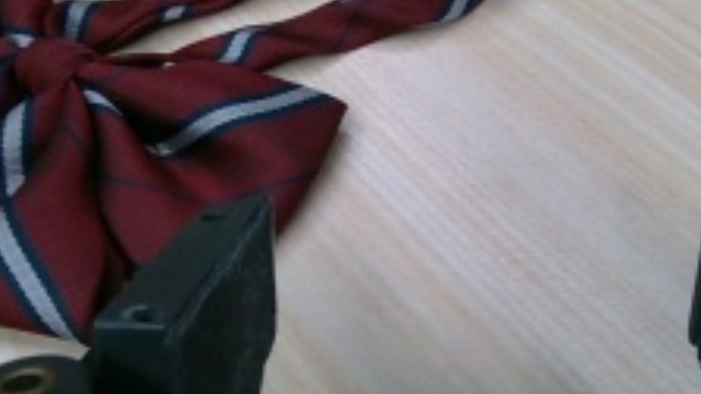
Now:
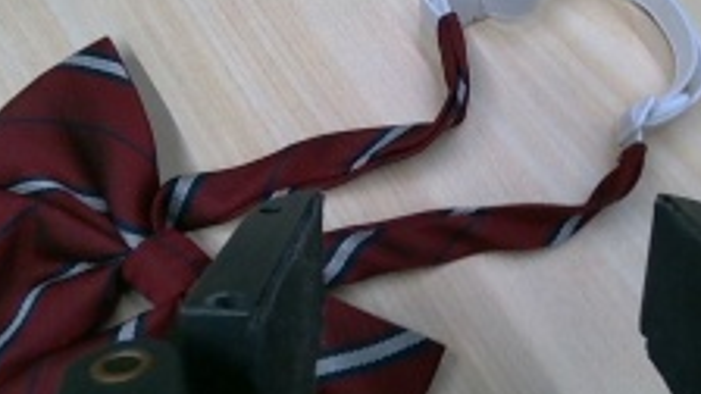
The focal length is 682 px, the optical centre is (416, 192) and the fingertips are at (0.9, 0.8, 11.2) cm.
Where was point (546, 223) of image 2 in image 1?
out of view
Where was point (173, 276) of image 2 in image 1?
[63, 66]
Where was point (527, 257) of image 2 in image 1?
[424, 37]
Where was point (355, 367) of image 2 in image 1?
[252, 114]
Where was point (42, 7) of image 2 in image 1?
out of view
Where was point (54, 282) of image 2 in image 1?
out of view
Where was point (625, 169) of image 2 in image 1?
out of view
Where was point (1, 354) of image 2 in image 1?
out of view
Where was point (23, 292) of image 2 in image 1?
out of view
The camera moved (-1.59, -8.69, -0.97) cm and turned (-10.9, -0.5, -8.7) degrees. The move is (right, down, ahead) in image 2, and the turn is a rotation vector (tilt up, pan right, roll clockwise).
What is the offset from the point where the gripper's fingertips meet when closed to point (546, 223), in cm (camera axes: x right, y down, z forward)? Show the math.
In image 1: out of view, so can't triangulate
Estimated depth ≈ 16.8 cm
Right of the camera = (x − centre x) × depth / focal length = (546 − 416) × 16.8 / 682 = 3.2 cm
Down from the camera = (y − centre y) × depth / focal length = (223 − 192) × 16.8 / 682 = 0.8 cm
Offset = (right, down, depth) − fingertips = (3.2, 0.8, 16.8) − (0.9, 0.8, 11.2) = (2.3, 0.0, 5.6) cm
Between the fingers? no
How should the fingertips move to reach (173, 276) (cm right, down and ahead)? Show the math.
In image 1: (63, 66)
Lens distortion: small
Corrected for the turn = (63, 66) rotated by (10.9, 0.5, 8.7) degrees = (83, -130)
Parallax in y = -130 − 276 = -406 px
Pixels from centre = -130 − 192 = -322 px
Depth = (focal length × move down − pixels from centre × move ahead) / parallax = (682 × (-8.69) − (-322) × (-0.97)) / (-406) = (-5926.58 − 312.34) / (-406) = -6238.92 / (-406) = 15.4 cm
Right of the camera = (x − centre x) × depth / focal length = (173 − 416) × 15.4 / 682 = -5.5 cm
Down from the camera = (y − centre y) × depth / focal length = (276 − 192) × 15.4 / 682 = 1.9 cm
Offset = (right, down, depth) − fingertips = (-5.5, 1.9, 15.4) − (0.9, 0.8, 11.2) = (-6.4, 1.1, 4.2) cm
Between the fingers? no
